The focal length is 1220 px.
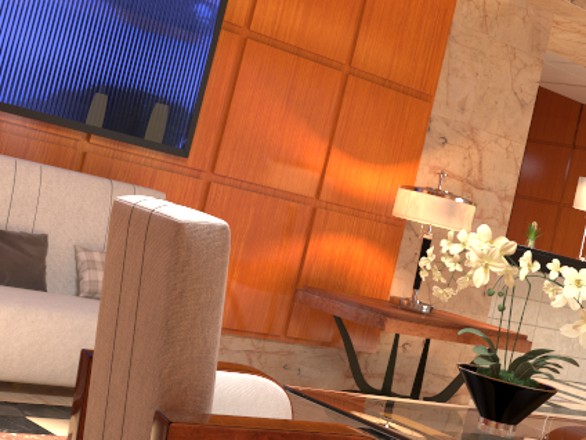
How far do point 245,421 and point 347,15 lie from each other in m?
4.82

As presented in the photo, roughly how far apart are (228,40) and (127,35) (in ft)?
2.21

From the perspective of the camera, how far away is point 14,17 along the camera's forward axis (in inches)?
222

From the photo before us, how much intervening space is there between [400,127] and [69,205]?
8.16ft

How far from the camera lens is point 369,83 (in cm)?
726

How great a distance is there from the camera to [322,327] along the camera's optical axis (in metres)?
7.34

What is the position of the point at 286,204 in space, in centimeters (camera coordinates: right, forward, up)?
(-3, 700, 9)

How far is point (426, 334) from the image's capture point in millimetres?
6626

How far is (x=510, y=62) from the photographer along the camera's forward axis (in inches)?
321

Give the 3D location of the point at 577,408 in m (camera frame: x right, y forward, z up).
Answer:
(2.22, 9.75, -1.46)

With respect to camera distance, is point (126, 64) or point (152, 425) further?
point (126, 64)

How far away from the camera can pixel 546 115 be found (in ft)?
55.5

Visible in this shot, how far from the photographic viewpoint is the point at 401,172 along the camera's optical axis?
7.57m

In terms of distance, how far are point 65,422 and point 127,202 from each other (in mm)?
2309

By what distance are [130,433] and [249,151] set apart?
419cm

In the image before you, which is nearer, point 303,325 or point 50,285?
point 50,285

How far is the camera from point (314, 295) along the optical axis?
682 cm

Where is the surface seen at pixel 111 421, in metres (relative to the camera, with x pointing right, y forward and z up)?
(-0.40, 2.79, -0.43)

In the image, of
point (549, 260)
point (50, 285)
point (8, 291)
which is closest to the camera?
point (8, 291)

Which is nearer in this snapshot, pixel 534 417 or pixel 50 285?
pixel 534 417

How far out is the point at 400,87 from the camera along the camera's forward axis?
24.5 feet

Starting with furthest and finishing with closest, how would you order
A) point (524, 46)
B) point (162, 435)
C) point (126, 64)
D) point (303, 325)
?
1. point (524, 46)
2. point (303, 325)
3. point (126, 64)
4. point (162, 435)

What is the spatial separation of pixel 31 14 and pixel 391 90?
8.22 ft
